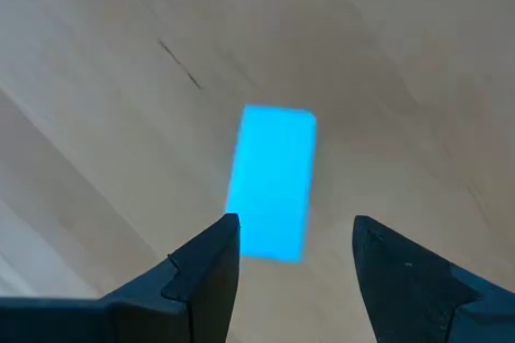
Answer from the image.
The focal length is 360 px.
Question: How does the arm need to move the fingertips, in the gripper frame, to reach the teal rectangular block at (271, 182), in metres? Tell me briefly.
Answer: I'd say 0.008 m left, 0.005 m up and 0.026 m forward.

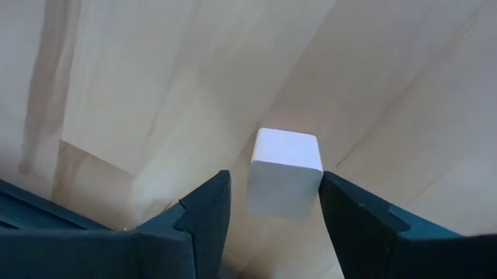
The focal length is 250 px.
Question: How does the arm need to move the fingertips, in the gripper frame, to reach the pale tan cube at (283, 172), in metres? Tell me briefly.
Answer: I'd say 0.003 m right, 0.011 m up and 0.009 m back.

